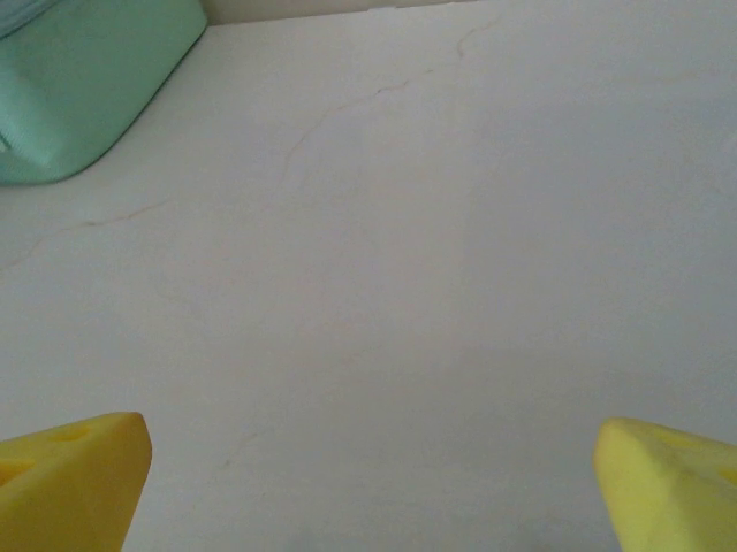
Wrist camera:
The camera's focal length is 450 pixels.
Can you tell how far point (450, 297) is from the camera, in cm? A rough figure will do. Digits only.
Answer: 19
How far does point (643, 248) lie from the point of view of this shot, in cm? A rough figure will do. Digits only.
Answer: 19
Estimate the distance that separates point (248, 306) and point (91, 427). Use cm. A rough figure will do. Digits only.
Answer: 12
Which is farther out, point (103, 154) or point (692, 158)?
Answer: point (103, 154)
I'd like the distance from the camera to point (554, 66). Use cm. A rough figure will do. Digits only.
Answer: 28
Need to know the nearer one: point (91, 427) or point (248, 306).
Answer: point (91, 427)
